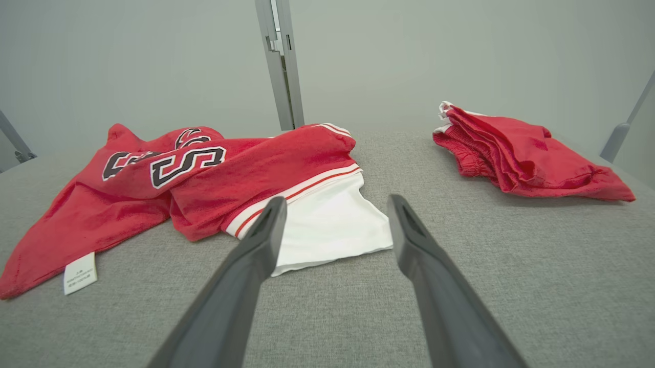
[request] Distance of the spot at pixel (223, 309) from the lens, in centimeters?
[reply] 6.1 centimeters
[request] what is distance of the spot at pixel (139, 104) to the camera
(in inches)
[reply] 30.2 inches
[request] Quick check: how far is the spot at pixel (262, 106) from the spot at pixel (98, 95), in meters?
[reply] 0.518 meters
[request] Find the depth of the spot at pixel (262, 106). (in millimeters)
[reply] 748 millimeters
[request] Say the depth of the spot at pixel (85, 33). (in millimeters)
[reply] 652 millimeters
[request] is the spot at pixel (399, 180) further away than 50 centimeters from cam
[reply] no
